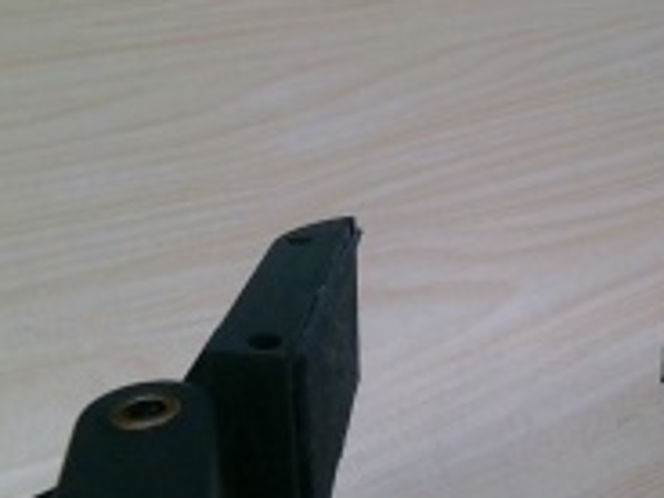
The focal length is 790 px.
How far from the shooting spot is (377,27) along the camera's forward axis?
0.362 meters

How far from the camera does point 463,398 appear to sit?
9.07 inches

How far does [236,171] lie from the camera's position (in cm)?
29.2

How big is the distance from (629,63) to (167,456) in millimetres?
344

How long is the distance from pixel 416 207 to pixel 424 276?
33mm

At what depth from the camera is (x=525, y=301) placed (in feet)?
0.842

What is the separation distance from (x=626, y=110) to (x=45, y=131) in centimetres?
23.3

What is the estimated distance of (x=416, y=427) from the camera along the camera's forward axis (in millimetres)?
223

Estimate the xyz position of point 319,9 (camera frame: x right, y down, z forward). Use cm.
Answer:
(-0.4, -10.9, 36.9)

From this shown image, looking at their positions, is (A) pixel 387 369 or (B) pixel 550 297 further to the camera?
(B) pixel 550 297

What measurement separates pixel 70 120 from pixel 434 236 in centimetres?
13.9

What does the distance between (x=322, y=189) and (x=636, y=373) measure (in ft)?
0.417

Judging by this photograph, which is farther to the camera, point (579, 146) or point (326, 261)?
point (579, 146)

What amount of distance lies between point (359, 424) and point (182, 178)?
11.5 centimetres

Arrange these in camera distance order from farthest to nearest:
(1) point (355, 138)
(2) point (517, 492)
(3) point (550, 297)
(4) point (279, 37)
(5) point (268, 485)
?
(4) point (279, 37)
(1) point (355, 138)
(3) point (550, 297)
(2) point (517, 492)
(5) point (268, 485)

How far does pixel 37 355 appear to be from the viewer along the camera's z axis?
237 millimetres

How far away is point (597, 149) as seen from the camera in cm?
31.3

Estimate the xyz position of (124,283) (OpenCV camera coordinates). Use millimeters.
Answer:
(-62, 11, 256)

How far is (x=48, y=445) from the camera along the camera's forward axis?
0.218m

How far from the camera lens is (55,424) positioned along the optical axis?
0.222 m

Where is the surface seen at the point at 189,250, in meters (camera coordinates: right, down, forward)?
(-0.044, 0.001, 0.265)

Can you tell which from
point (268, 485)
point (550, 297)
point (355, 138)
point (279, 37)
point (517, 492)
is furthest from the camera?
point (279, 37)

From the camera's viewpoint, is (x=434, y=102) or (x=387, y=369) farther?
(x=434, y=102)
